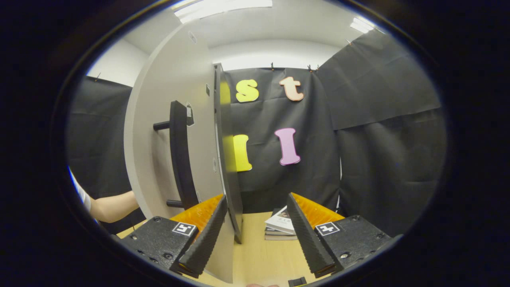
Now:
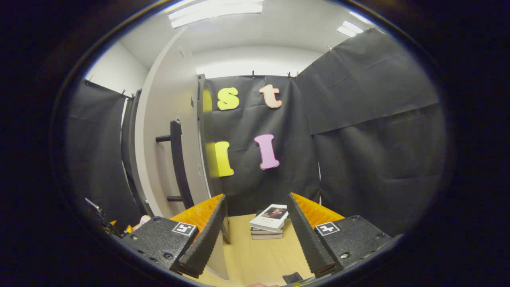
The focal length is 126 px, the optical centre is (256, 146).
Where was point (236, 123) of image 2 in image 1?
[256, 116]
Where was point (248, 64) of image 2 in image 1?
[267, 57]
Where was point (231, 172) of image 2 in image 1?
[249, 167]
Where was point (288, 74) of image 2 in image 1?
[308, 67]
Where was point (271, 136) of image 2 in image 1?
[292, 130]
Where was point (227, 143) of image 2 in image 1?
[246, 137]
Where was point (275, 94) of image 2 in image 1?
[296, 86]
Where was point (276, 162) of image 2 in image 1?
[297, 158]
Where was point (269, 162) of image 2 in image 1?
[289, 158]
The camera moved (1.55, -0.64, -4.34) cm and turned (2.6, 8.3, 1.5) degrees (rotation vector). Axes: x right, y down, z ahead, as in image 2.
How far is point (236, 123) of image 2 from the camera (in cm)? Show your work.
Same point in image 1: (256, 116)
Lens distortion: small
With the camera's turn undone = (256, 116) rotated by (-2.6, -8.3, -1.5) degrees = (237, 122)
Shift in x = 237 − 236 = 1 px, too small to triangulate
Estimated depth ≈ 97.5 cm
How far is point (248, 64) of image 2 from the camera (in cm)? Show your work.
Same point in image 1: (267, 57)
Lens distortion: too large to triangulate
Estimated depth ≈ 104.1 cm
